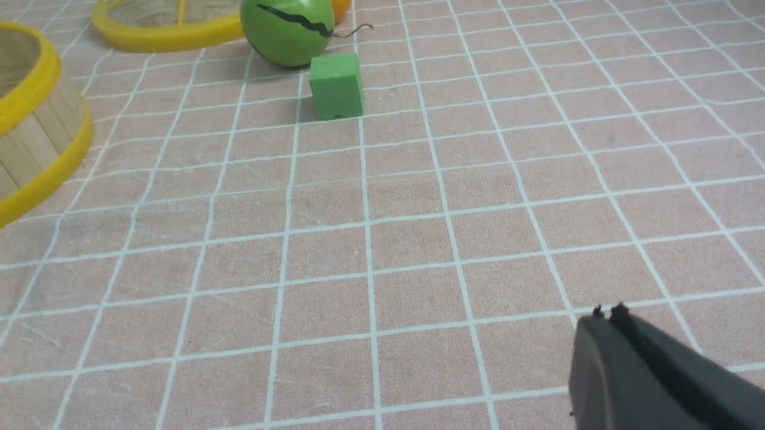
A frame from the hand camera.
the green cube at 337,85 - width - 3.7 cm.
